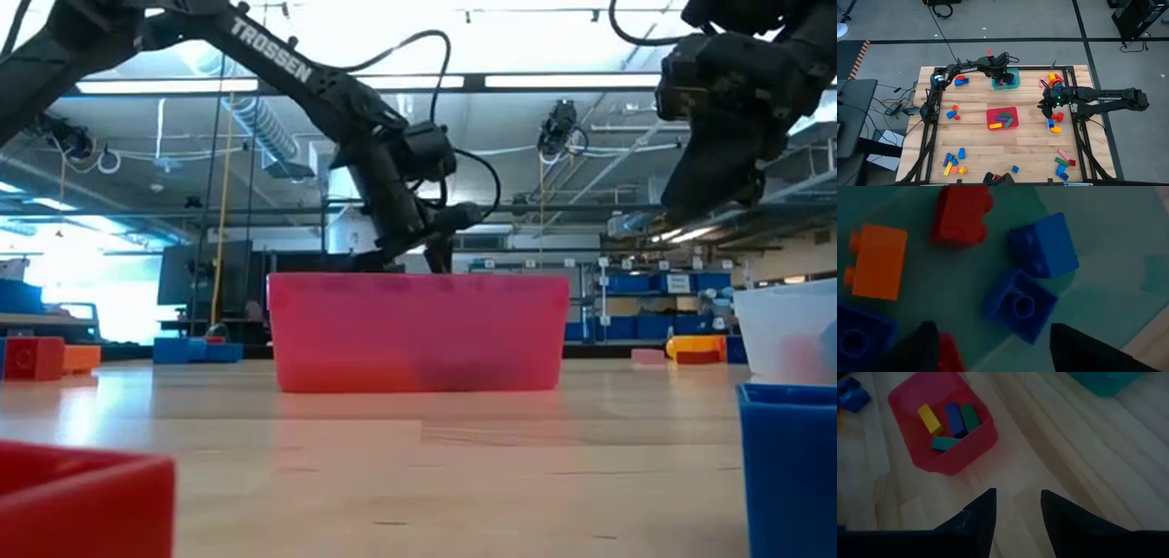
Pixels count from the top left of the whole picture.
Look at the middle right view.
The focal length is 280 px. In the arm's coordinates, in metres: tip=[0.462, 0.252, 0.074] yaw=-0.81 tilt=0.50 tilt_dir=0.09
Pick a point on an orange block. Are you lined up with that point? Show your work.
Orange block: at (877, 261)
Where the gripper would land: (956, 324)
Gap right in the image ~ -0.045 m
Gap up in the image ~ 0.031 m
Image right, in the arm's axes = (cos(yaw), sin(yaw)) = (cos(-0.81), sin(-0.81)) = (0.689, -0.724)
Image up, in the arm's axes = (-sin(yaw), cos(yaw)) = (0.724, 0.689)
Move = gap right * image right + gap up * image up = -0.045 * (0.689, -0.724) + 0.031 * (0.724, 0.689) = (-0.009, 0.054) m
Target = tip + move = (0.462, 0.252) + (-0.009, 0.054) = (0.453, 0.306) m
Distance to move = sqrt((-0.009)**2 + 0.054**2) = 0.055 m
Lined up (within 0.02 m)? 0.055 >= 0.02, so no
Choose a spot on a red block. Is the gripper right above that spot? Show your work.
Red block: at (961, 207)
Where the gripper would land: (956, 324)
Gap right in the image ~ -0.008 m
Gap up in the image ~ 0.057 m
Image right, in the arm's axes = (cos(yaw), sin(yaw)) = (cos(-0.81), sin(-0.81)) = (0.689, -0.724)
Image up, in the arm's axes = (-sin(yaw), cos(yaw)) = (0.724, 0.689)
Move = gap right * image right + gap up * image up = -0.008 * (0.689, -0.724) + 0.057 * (0.724, 0.689) = (0.036, 0.045) m
Target = tip + move = (0.462, 0.252) + (0.036, 0.045) = (0.498, 0.297) m
Distance to move = sqrt(0.036**2 + 0.045**2) = 0.058 m
Lined up (within 0.02 m)? 0.058 >= 0.02, so no
